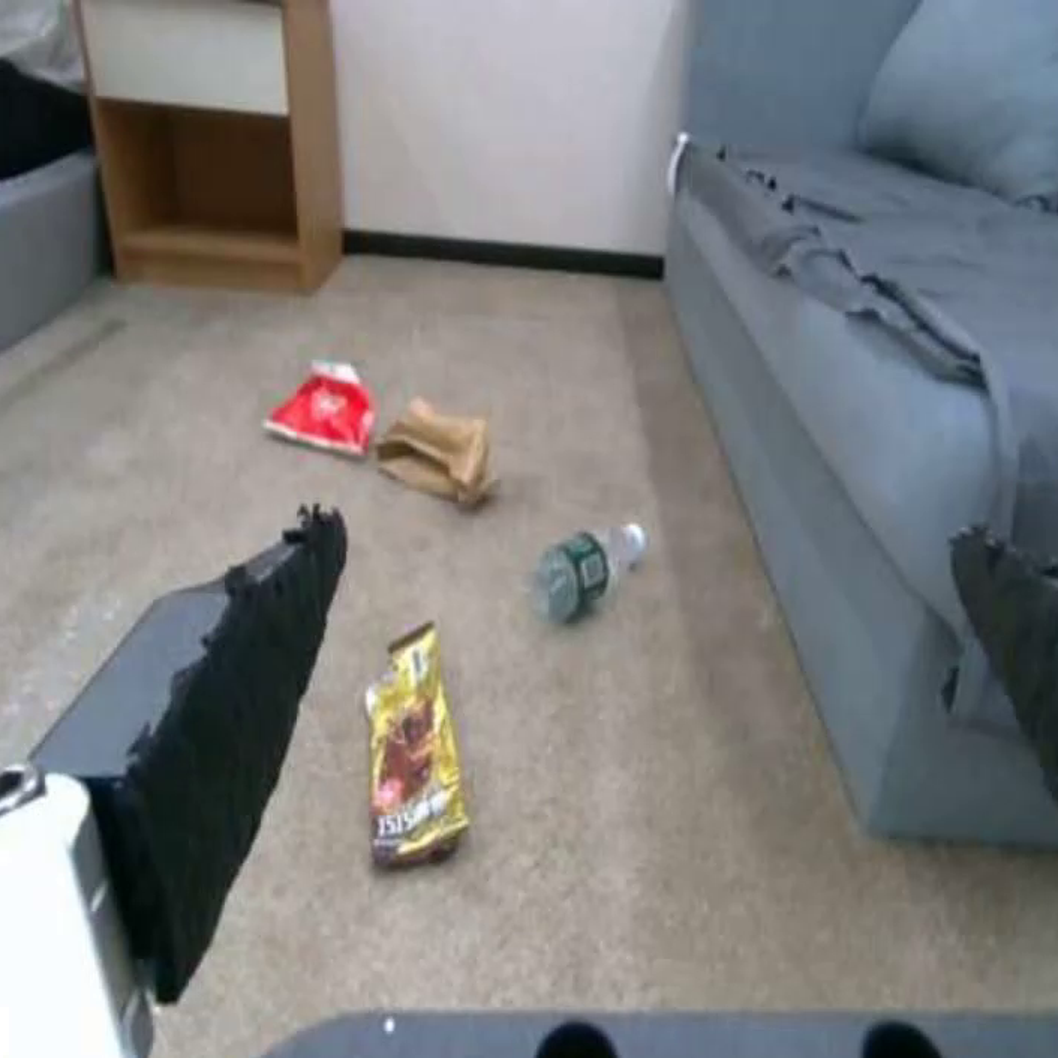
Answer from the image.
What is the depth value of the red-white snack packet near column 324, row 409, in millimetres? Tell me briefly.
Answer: Maybe 1053mm.
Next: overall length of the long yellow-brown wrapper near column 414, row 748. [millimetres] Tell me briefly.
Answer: around 199mm
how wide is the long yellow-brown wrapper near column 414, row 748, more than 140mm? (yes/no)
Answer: No
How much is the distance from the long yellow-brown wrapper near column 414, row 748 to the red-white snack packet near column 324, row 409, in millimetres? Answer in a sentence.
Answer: They're about 551mm apart.
